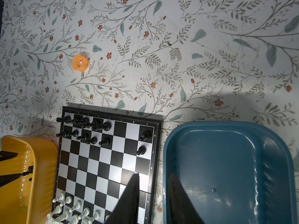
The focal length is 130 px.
- please estimate depth for the teal tray at column 224, row 165
Reply in plain English.
- Roughly 23.0cm.
- Is the target, the teal tray at column 224, row 165, left or right of where the fingers are? Reply in plain English.
- Pretty sure it's right.
